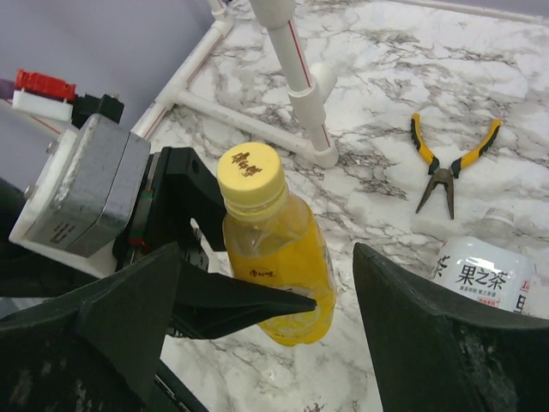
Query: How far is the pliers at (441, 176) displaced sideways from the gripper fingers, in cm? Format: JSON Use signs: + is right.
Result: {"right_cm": 22.2}
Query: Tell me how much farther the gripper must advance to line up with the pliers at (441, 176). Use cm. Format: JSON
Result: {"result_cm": 23.3}
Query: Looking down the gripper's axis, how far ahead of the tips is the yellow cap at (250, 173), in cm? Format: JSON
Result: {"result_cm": 2.3}
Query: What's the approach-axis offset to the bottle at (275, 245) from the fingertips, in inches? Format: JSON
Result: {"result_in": 0.7}
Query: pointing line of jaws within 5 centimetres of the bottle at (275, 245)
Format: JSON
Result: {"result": true}
